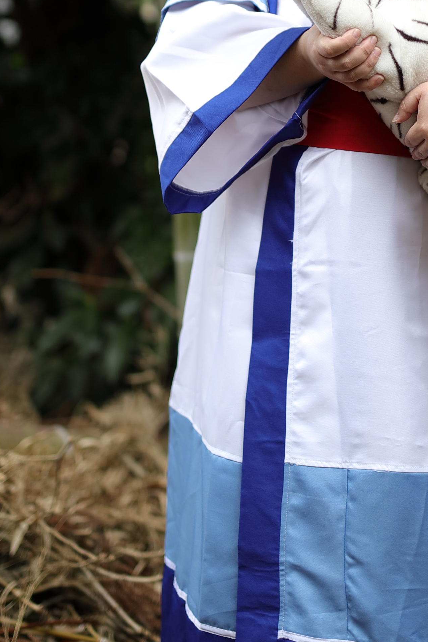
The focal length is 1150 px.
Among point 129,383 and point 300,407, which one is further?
point 129,383

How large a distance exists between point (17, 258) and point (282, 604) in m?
2.58

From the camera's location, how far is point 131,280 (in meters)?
3.81

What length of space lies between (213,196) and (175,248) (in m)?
1.10

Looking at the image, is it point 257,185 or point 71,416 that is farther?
point 71,416

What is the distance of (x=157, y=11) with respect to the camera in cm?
274

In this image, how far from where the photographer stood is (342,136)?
1.63 meters

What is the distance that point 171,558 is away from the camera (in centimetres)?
194

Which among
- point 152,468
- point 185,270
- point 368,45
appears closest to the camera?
point 368,45

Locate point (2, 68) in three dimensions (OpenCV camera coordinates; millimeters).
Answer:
(-728, -868, 3924)

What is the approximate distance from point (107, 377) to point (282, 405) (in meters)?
2.10

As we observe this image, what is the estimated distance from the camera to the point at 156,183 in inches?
153

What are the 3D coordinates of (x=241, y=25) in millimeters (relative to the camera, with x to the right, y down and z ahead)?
(39, -424, 1621)

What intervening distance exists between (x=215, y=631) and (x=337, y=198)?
657 millimetres

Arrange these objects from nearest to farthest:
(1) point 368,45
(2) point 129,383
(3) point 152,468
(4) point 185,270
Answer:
1. (1) point 368,45
2. (4) point 185,270
3. (3) point 152,468
4. (2) point 129,383

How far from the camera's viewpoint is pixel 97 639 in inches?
93.0

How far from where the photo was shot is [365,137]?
5.32ft

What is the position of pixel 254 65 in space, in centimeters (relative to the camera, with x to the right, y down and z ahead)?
(6, -36, 157)

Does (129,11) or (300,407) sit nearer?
(300,407)

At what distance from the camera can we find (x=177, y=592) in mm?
1879

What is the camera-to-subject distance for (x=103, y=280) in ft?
11.9

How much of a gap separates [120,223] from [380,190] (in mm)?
2237

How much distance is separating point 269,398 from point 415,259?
0.29m
